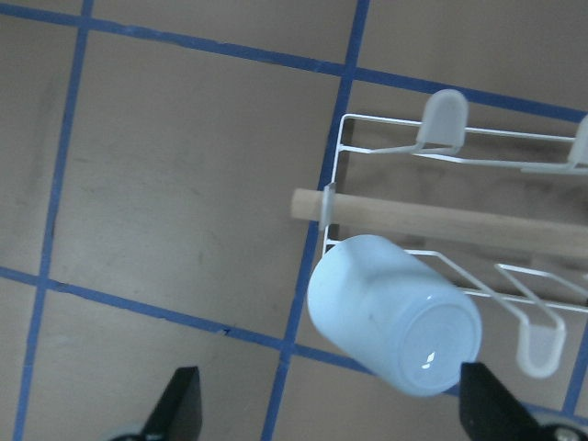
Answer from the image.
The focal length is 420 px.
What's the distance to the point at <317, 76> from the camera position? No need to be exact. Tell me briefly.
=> 36 cm, roughly.
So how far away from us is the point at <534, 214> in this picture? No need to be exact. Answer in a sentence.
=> The depth is 34 cm.
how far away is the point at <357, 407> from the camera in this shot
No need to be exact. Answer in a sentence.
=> Its depth is about 37 cm.
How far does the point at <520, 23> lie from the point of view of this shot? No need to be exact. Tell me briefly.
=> Somewhere near 33 cm.
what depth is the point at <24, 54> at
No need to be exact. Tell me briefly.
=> Roughly 39 cm from the viewpoint.
